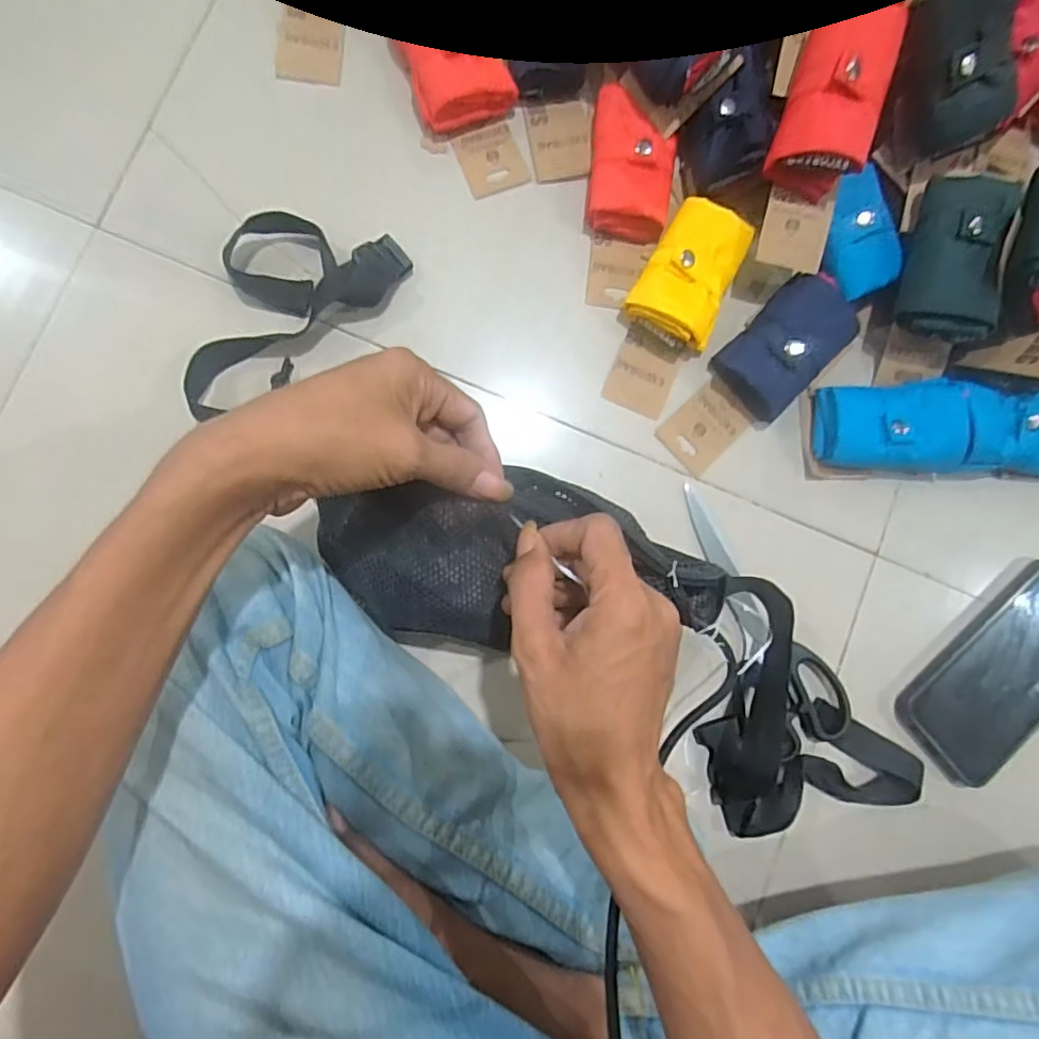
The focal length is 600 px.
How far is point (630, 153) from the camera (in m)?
0.423
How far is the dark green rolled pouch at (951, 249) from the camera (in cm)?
40.5
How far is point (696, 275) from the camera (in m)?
0.409
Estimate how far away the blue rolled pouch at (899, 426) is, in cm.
42.1
